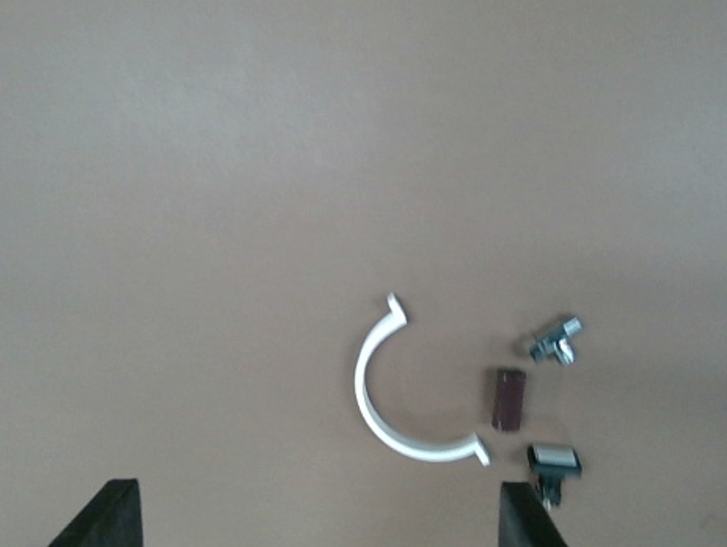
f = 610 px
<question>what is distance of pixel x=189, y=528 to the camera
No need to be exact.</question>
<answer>Approximately 69 centimeters.</answer>
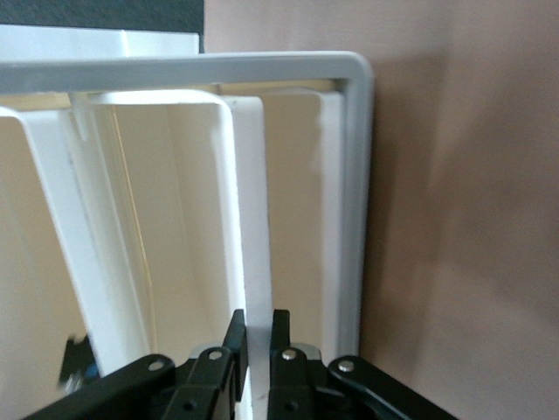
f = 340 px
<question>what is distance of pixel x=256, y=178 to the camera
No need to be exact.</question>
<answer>Approximately 12 centimeters.</answer>
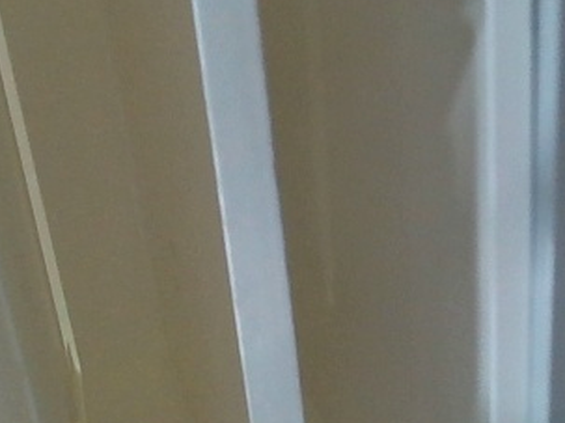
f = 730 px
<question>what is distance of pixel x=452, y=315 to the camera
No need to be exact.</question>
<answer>Approximately 20 centimeters.</answer>
